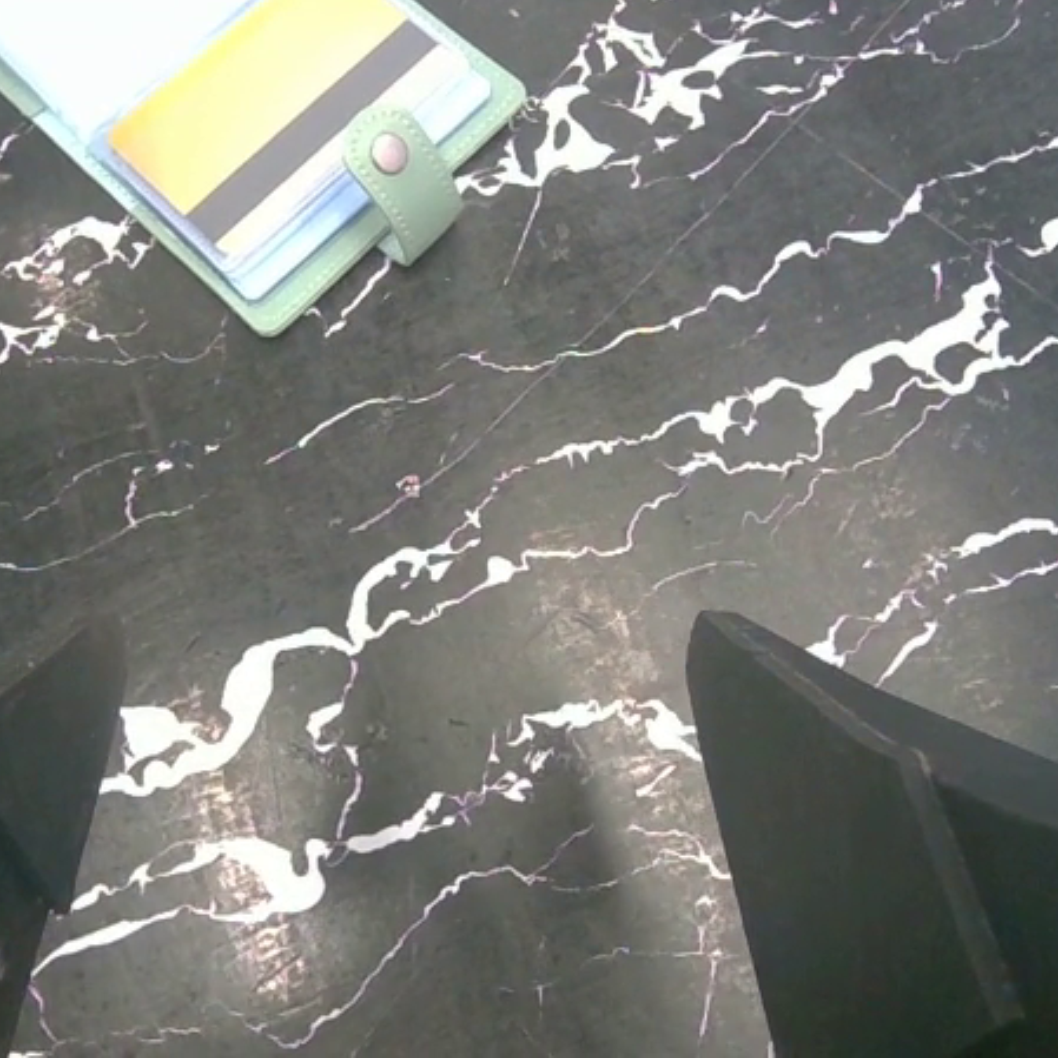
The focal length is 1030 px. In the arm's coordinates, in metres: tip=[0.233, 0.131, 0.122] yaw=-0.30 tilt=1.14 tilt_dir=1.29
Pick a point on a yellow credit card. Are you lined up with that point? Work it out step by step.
Yellow credit card: pixel (328, 50)
Going straight down, the gripper lands at: (425, 697)
Gap right in the image ≈ -0.025 m
Gap up in the image ≈ 0.179 m
Image right, in the arm's axes = (cos(yaw), sin(yaw)) = (cos(-0.30), sin(-0.30)) = (0.955, -0.296)
Image up, in the arm's axes = (-sin(yaw), cos(yaw)) = (0.296, 0.955)
Move = gap right × image right + gap up × image up = -0.025 × (0.955, -0.296) + 0.179 × (0.296, 0.955) = (0.029, 0.178) m
New position = tip + move = (0.233, 0.131) + (0.029, 0.178) = (0.262, 0.309) m
Length of the move = √(0.029² + 0.178²) = 0.180 m
Lined up (within 0.02 m)? 0.180 ≥ 0.02, so no
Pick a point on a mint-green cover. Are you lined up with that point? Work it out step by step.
Mint-green cover: pixel (265, 314)
Going straight down, the gripper lands at: (425, 697)
Gap right in the image ≈ -0.042 m
Gap up in the image ≈ 0.101 m
Image right, in the arm's axes = (cos(yaw), sin(yaw)) = (cos(-0.30), sin(-0.30)) = (0.955, -0.296)
Image up, in the arm's axes = (-sin(yaw), cos(yaw)) = (0.296, 0.955)
Move = gap right × image right + gap up × image up = -0.042 × (0.955, -0.296) + 0.101 × (0.296, 0.955) = (-0.010, 0.109) m
New position = tip + move = (0.233, 0.131) + (-0.010, 0.109) = (0.223, 0.240) m
Length of the move = √((-0.010)² + 0.109²) = 0.109 m
Lined up (within 0.02 m)? 0.109 ≥ 0.02, so no
